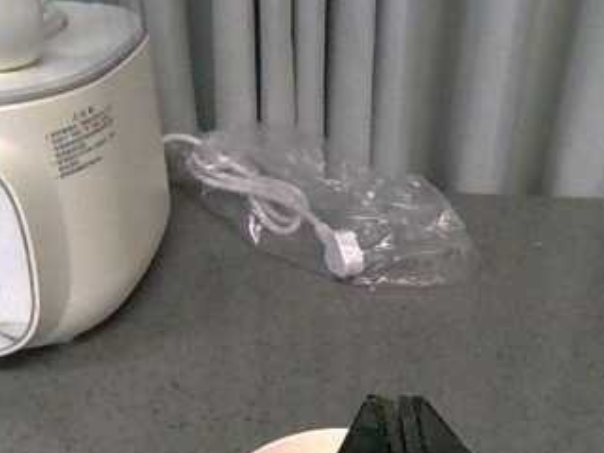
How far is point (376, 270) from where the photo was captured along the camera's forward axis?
527 millimetres

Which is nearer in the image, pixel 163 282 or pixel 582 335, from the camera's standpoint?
pixel 582 335

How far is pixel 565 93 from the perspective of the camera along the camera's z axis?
0.643 m

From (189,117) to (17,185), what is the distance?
0.948 feet

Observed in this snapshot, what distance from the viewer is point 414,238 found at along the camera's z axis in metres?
0.526

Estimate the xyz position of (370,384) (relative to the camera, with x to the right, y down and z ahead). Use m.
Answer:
(0.041, 0.093, 0.440)

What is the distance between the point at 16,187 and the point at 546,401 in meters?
0.311

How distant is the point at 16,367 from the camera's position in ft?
1.481

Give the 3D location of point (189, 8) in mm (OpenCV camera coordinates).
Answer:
(-91, -176, 615)

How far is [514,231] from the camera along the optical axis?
1.982 feet

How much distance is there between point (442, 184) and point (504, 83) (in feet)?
0.383

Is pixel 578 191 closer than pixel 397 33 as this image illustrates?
No

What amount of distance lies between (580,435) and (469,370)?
75mm

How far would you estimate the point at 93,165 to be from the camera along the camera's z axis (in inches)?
16.15

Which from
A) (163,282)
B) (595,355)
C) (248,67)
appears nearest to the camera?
(595,355)

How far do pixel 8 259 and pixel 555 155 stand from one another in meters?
0.476

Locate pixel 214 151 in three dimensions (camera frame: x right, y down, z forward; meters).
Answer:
(-0.073, -0.062, 0.631)

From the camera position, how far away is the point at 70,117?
391mm

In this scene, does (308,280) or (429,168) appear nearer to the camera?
(308,280)

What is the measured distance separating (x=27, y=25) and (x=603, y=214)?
0.475 m

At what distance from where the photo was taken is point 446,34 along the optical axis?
625 millimetres

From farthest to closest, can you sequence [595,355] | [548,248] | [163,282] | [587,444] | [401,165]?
[401,165] → [548,248] → [163,282] → [595,355] → [587,444]

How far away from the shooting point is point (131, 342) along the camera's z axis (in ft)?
1.548
